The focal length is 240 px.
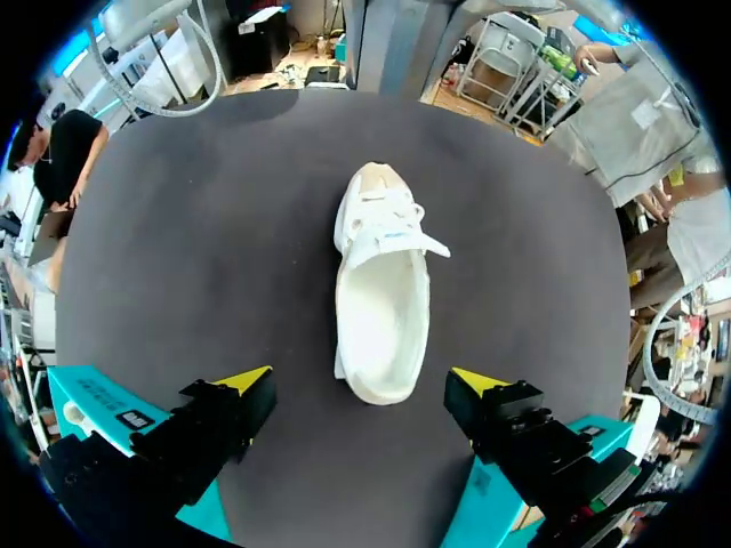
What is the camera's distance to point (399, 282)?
0.23 m

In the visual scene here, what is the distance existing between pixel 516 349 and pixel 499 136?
440mm

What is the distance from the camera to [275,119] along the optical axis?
0.35 m

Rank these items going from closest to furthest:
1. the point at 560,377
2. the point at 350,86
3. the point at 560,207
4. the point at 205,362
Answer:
the point at 205,362 → the point at 560,377 → the point at 560,207 → the point at 350,86

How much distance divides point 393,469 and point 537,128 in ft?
7.95

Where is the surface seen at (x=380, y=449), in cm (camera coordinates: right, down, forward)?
(2.4, 23.4, 27.4)

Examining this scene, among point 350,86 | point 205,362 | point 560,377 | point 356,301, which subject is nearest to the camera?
point 356,301

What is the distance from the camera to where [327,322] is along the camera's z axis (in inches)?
11.87

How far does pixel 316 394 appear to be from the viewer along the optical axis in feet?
0.93

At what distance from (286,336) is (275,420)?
0.12 m

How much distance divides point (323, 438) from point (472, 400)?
0.27m

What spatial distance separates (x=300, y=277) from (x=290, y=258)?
3.0 centimetres

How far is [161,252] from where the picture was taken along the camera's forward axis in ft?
0.96

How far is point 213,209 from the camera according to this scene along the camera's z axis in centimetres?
31.5

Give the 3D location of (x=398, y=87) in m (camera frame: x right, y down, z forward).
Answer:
(0.111, -0.615, 0.586)

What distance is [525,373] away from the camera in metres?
0.31

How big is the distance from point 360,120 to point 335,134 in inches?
2.32

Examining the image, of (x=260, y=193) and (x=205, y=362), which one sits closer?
(x=205, y=362)

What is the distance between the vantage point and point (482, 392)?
0.242ft

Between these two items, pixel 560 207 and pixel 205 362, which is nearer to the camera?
pixel 205 362

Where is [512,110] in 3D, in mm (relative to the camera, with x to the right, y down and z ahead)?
(1200, -1366, 1304)

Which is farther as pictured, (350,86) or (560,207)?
(350,86)

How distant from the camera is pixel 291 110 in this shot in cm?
36.1
